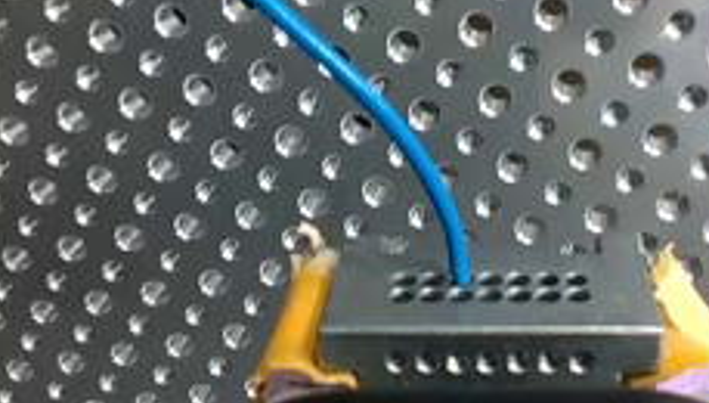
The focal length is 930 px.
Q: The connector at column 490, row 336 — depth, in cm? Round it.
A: Its depth is about 11 centimeters.
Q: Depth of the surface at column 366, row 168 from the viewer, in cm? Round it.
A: The surface at column 366, row 168 sits about 26 centimeters away.
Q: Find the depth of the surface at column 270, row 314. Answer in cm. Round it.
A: That's 30 centimeters.
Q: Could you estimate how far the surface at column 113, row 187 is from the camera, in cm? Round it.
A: Somewhere near 29 centimeters.
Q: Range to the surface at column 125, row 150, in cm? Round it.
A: 28 centimeters or so.
